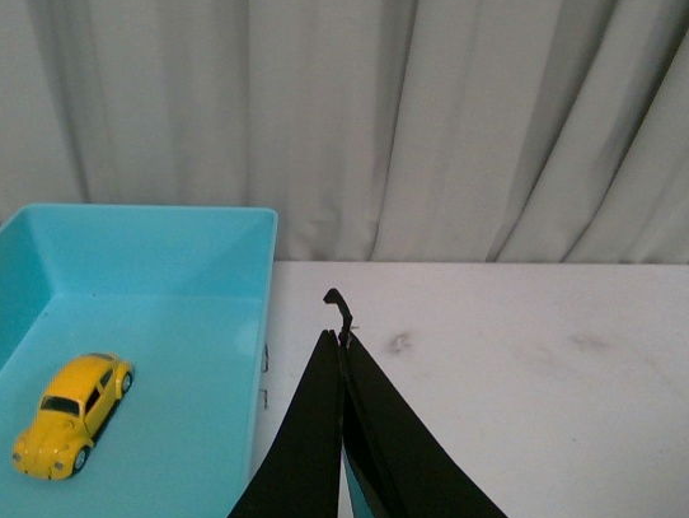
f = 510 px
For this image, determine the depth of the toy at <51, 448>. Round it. 0.33 meters
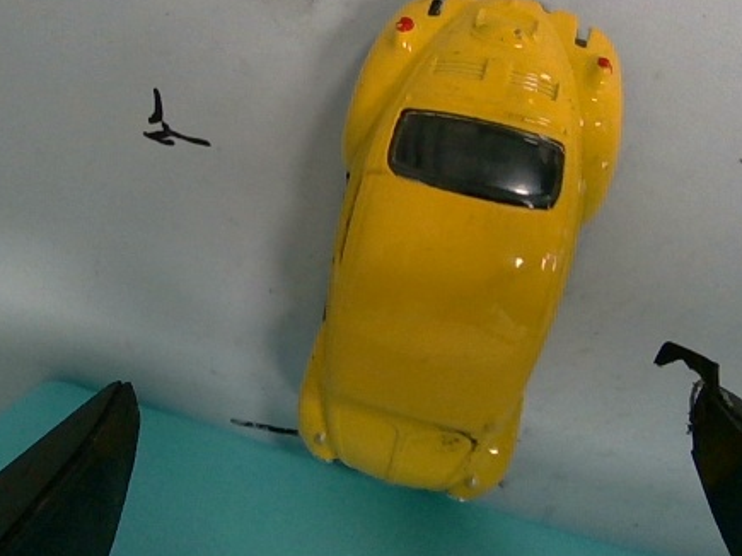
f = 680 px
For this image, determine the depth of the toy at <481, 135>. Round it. 0.10 meters
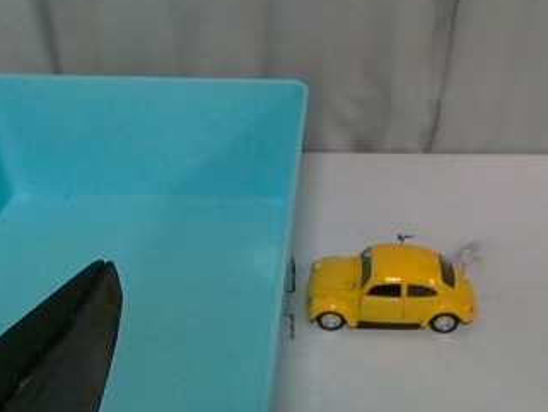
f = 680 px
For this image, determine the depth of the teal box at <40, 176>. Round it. 0.53 meters
